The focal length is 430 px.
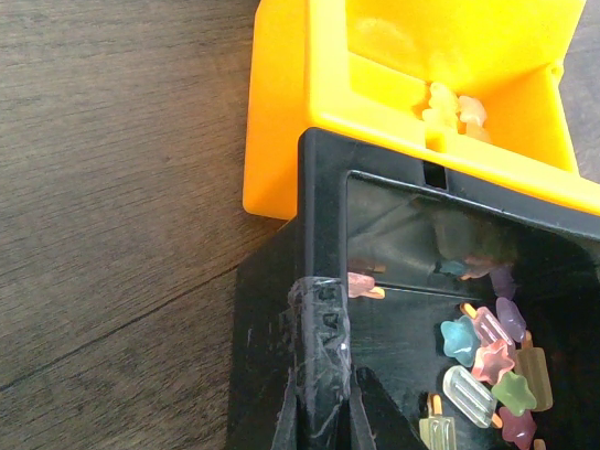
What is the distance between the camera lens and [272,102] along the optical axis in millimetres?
140

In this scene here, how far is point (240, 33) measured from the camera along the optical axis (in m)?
0.206

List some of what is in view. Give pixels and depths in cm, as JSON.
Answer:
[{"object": "black storage bin", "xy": [427, 255], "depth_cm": 14.5}]

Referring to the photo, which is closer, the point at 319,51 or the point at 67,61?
the point at 319,51

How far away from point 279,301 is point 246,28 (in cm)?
15.2

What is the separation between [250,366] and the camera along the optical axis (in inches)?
4.86

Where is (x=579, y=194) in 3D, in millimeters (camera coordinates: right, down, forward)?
(87, -9, 130)

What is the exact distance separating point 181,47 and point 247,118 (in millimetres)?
40

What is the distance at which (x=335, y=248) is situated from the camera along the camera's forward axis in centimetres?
8.7

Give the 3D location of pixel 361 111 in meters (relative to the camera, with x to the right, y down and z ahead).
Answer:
(0.014, -0.026, 0.099)

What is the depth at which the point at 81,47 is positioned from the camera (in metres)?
0.165

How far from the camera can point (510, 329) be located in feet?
0.639

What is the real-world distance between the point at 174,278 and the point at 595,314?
0.176 m

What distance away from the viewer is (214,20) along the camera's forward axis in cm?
20.1

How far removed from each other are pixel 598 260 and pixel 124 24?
0.203 meters

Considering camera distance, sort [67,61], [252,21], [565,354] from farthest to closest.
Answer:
[252,21], [565,354], [67,61]

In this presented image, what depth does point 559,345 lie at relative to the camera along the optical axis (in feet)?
0.627

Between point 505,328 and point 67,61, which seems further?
point 505,328
